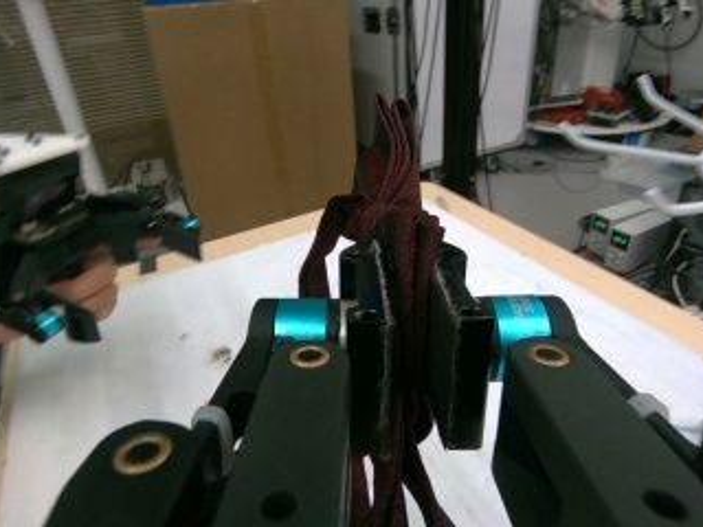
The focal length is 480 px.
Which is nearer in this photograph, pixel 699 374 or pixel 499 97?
pixel 699 374

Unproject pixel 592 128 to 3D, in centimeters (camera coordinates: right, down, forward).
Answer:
(135.7, -76.3, 268.8)

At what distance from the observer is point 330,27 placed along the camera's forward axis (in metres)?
1.921

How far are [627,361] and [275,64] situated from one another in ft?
5.858

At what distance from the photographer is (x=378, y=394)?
8.2 centimetres

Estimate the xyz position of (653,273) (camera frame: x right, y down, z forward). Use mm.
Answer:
(1102, 36, 1736)

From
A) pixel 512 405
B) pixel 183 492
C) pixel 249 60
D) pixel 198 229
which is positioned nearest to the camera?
pixel 183 492

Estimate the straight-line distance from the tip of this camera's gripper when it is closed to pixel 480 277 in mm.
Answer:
410

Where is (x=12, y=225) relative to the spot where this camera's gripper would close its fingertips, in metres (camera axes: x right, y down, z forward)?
(-0.230, -0.034, 0.196)

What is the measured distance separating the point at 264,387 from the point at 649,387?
15.08 inches

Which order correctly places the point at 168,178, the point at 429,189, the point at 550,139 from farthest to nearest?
the point at 550,139 > the point at 168,178 > the point at 429,189

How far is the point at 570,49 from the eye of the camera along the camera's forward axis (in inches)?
111.55

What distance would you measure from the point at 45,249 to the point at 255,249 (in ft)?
0.982

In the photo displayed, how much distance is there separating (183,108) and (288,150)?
45.4 cm

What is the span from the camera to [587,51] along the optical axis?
2.746 meters

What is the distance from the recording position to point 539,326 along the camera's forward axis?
0.276 ft

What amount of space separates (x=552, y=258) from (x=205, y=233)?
1637 mm

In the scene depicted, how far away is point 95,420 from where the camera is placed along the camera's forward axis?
0.372 meters

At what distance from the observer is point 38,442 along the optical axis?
35.6 cm

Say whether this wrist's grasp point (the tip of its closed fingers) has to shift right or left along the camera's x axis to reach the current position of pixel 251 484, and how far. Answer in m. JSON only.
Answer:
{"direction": "left", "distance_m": 0.019}

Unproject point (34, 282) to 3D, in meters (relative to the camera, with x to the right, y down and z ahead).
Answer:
(-0.191, 0.011, 0.284)

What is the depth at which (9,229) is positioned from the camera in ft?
1.009

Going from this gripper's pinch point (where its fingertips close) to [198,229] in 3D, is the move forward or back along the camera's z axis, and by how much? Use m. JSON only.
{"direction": "forward", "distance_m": 0.238}

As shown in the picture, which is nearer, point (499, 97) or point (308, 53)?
point (308, 53)

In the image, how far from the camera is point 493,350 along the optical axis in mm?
82

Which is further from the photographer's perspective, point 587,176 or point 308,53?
point 587,176

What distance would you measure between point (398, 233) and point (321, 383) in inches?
1.87
